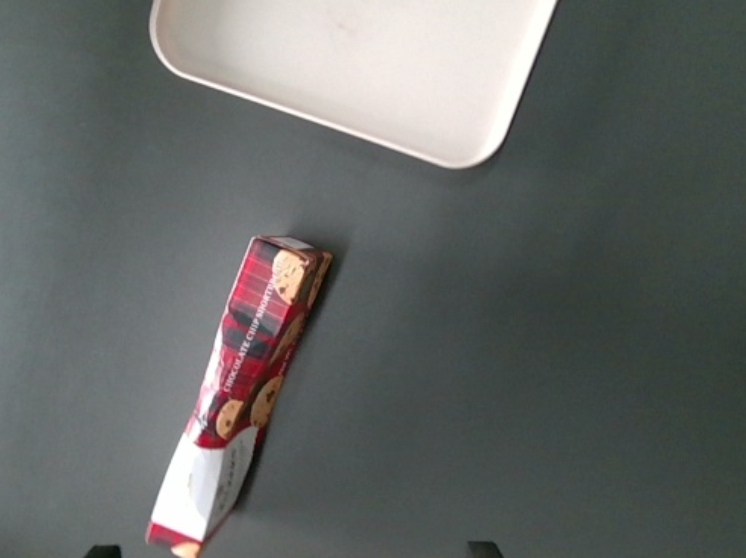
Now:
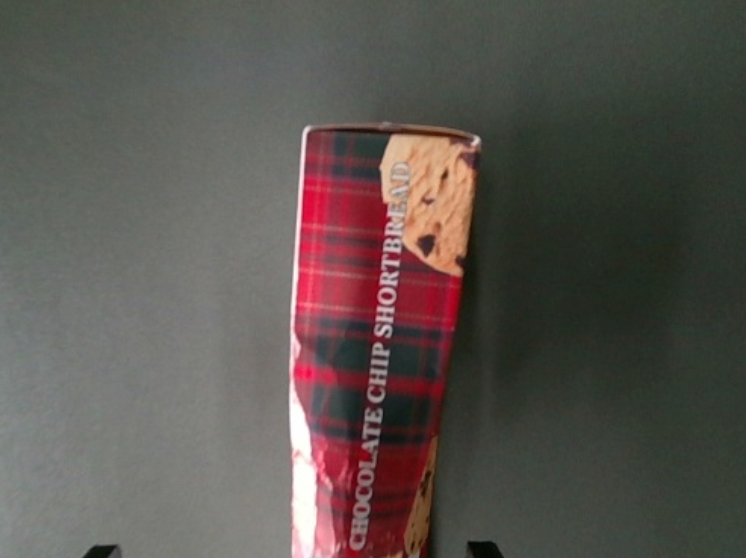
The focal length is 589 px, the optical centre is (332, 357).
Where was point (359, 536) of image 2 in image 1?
[227, 386]
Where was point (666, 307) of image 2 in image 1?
[395, 351]
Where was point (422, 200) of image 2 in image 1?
[284, 275]
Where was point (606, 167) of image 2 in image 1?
[387, 280]
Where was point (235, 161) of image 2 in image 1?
[227, 215]
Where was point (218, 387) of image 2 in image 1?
[181, 317]
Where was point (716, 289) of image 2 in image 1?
[418, 350]
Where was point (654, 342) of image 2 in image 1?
[386, 365]
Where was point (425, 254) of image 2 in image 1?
[280, 293]
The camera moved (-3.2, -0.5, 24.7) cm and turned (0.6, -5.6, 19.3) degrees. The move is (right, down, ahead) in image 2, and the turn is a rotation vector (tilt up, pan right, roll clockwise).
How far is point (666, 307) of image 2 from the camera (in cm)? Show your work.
Same point in image 1: (395, 351)
Lens distortion: small
Without the rotation = (395, 351) rotated by (-0.6, 5.6, -19.3) degrees = (448, 327)
Parallax in x = 448 - 666 = -218 px
Pixels from centre = 448 - 332 = 116 px
Depth = (focal length * move right - pixels from centre * move ahead) / parallax = (589 * (-3.2) - 116 * 24.7) / (-218) = (-1884.8 - 2865.2) / (-218) = -4750 / (-218) = 21.8 cm
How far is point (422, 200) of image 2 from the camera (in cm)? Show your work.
Same point in image 1: (284, 275)
Lens distortion: small
Without the rotation = (284, 275) rotated by (-0.6, 5.6, -19.3) degrees = (317, 292)
Parallax in x = 317 - 422 = -105 px
Pixels from centre = 317 - 332 = -15 px
Depth = (focal length * move right - pixels from centre * move ahead) / parallax = (589 * (-3.2) - (-15) * 24.7) / (-105) = (-1884.8 - (-370.5)) / (-105) = -1514.3 / (-105) = 14.4 cm
